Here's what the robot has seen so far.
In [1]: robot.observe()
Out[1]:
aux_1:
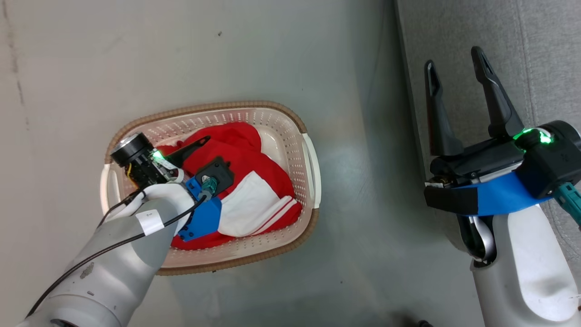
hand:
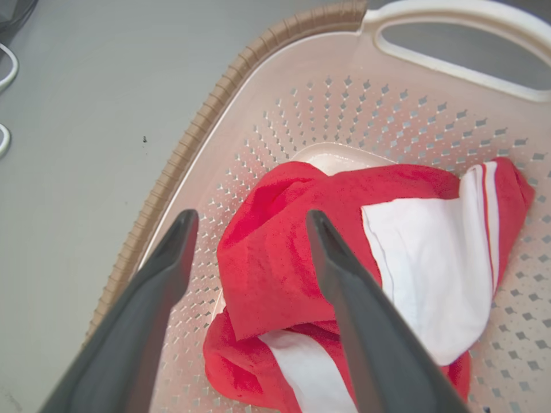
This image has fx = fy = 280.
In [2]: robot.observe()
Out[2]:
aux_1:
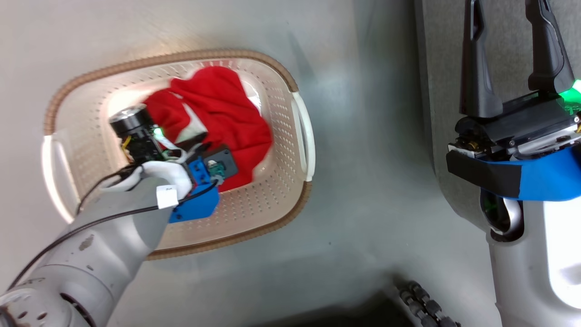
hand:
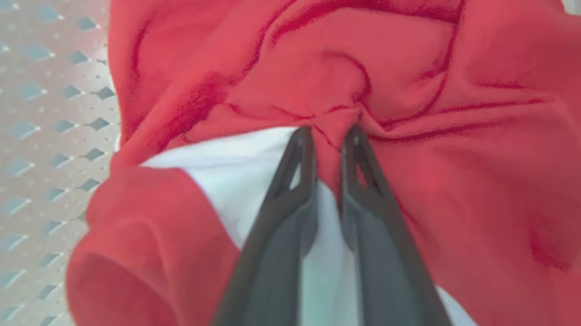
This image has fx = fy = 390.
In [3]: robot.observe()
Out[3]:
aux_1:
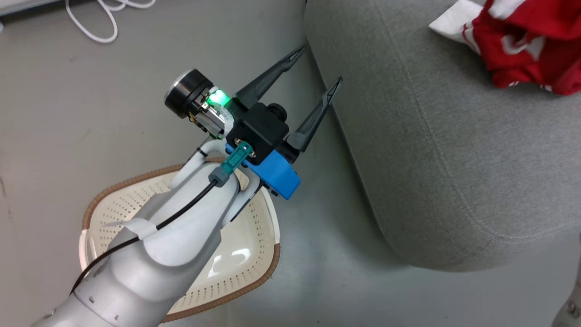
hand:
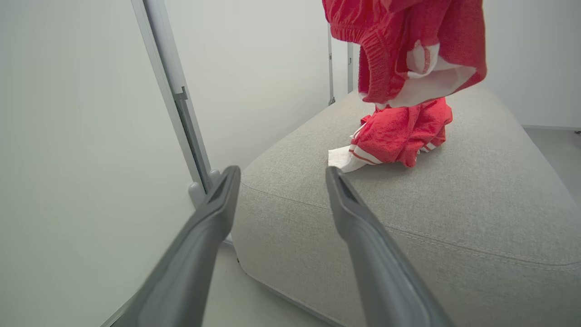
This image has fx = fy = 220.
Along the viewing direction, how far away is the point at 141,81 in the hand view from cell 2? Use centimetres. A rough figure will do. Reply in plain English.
The point at 141,81 in the hand view from cell 2 sits about 17 cm away.
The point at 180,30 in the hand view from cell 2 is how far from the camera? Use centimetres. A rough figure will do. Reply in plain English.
I'd say 16 cm.
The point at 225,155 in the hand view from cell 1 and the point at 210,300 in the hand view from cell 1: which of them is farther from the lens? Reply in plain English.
The point at 210,300 in the hand view from cell 1 lies farther out.
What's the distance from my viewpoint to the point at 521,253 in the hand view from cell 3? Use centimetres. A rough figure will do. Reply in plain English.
It's 23 cm away.
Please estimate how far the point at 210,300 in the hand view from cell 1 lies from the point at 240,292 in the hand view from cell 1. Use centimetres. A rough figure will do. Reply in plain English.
~10 cm
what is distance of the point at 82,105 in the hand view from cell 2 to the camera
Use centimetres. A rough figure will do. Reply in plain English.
Somewhere near 17 cm.
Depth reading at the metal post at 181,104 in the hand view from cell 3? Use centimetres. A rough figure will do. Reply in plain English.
It's about 59 cm away.
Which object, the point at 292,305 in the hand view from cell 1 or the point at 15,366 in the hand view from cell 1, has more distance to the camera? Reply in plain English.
The farther one is the point at 15,366 in the hand view from cell 1.
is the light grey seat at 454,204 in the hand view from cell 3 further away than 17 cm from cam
Yes
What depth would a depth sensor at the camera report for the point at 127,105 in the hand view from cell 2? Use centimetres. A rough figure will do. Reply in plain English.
Its depth is about 17 cm.
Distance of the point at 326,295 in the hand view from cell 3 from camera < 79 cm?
Yes
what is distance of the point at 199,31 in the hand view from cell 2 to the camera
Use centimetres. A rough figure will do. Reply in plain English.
It's about 16 cm away.
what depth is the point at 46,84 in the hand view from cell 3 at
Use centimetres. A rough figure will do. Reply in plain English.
Somewhere near 36 cm.
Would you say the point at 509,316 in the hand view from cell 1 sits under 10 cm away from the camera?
No
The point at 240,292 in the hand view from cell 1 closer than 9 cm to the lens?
No
